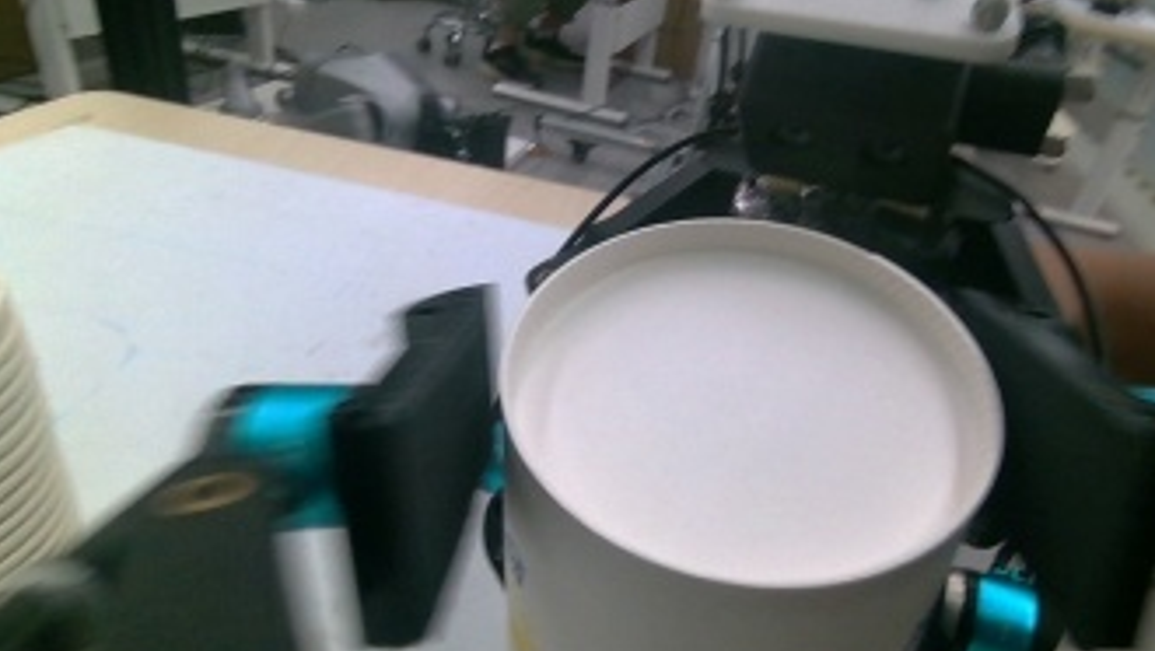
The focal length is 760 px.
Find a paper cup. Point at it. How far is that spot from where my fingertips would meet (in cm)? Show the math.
Where the fingertips would meet: pixel (719, 382), depth: about 11.4 cm
Paper cup: pixel (750, 397), depth: about 9.2 cm
Ahead = object depth - fingertip depth = 9.2 - 11.4 = -2.2 cm
Right of the fingertips: about 0.2 cm
Down from the fingertips: about 0.0 cm
Straight-line distance = sqrt(ahead^2 + right^2 + down^2) = sqrt((-2.2)^2 + 0.2^2 + 0.0^2) = 2.2 cm
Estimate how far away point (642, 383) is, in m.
0.09
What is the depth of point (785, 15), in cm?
13.2
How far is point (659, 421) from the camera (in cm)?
8.9
